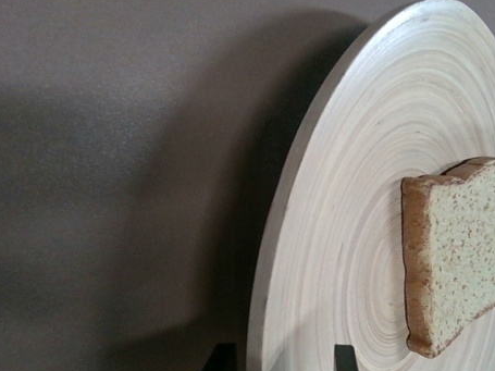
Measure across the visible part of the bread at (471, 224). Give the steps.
True size ~ 11.1 cm
Edge pixels: (469, 160), (474, 318)
Size in pixels = sqrt((474 - 469)**2 + (318 - 160)**2) = 158 px
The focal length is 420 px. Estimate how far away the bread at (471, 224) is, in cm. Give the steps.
Distance from the camera = focal length * true size / size in pixels = 420 * 11.1 / 158 = 29.5 cm
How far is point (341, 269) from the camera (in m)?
0.211
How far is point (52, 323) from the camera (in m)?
0.126
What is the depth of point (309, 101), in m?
0.205
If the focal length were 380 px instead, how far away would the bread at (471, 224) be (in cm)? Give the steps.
Distance from the camera = focal length * true size / size in pixels = 380 * 11.1 / 158 = 26.7 cm
